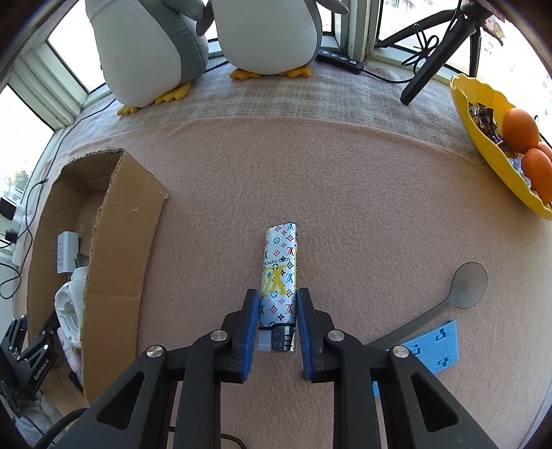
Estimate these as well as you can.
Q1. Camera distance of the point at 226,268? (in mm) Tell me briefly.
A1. Relative to the camera, the point at 226,268 sits at a depth of 151 millimetres.

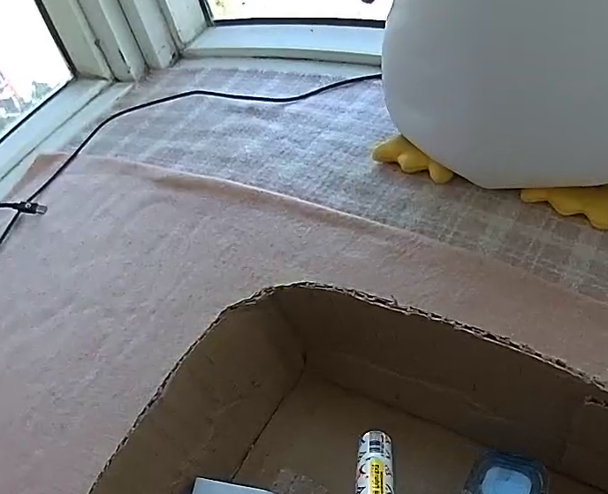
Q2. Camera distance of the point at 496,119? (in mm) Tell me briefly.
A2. Relative to the camera, the point at 496,119 sits at a depth of 276 millimetres.

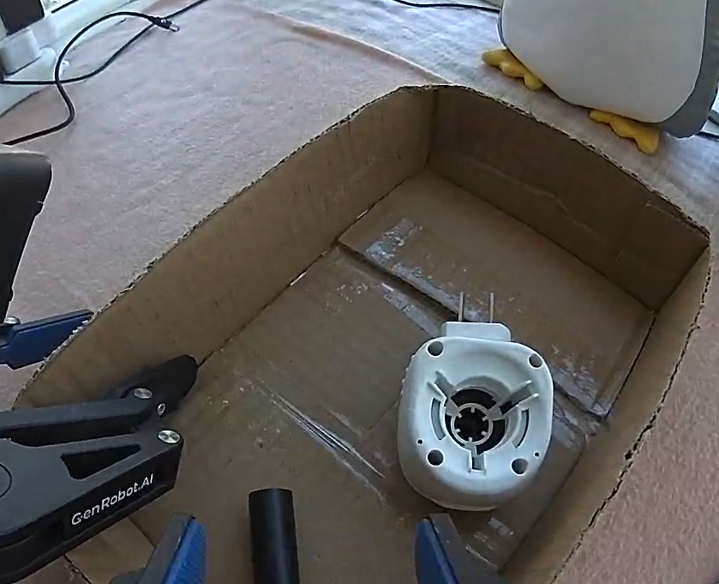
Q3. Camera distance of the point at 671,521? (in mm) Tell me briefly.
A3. Relative to the camera, the point at 671,521 sits at a depth of 191 millimetres.

